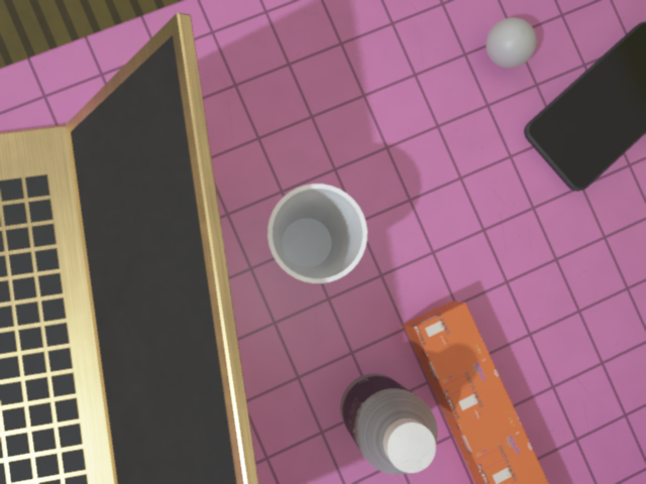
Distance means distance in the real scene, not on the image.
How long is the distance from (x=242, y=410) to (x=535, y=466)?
0.273 meters

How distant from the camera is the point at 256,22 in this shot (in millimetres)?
527

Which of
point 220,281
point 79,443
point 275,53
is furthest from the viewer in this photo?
point 275,53

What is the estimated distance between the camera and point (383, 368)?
20.40 inches

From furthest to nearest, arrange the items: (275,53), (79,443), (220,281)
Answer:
(275,53) > (79,443) > (220,281)

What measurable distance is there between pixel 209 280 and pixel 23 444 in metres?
0.255

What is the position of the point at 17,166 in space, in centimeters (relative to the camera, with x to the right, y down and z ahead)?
(-23.3, -5.7, 48.8)

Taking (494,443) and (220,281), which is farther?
(494,443)

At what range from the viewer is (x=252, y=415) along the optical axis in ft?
1.658

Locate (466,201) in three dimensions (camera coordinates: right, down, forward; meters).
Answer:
(0.120, -0.034, 0.534)

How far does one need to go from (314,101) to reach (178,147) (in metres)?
0.208

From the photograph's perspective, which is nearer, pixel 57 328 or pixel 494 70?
pixel 57 328

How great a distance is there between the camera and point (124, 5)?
1.441 meters

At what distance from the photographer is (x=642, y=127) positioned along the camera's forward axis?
546mm

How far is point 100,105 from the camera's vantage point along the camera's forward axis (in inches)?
16.91

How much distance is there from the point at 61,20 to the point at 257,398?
4.028 ft

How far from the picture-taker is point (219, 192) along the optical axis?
1.688 ft

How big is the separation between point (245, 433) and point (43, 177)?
28.2cm

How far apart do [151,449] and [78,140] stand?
8.99 inches

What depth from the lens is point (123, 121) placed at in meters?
0.400

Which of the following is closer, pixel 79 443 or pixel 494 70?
pixel 79 443

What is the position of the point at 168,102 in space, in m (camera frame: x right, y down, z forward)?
(-0.084, -0.076, 0.347)

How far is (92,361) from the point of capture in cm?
48.4
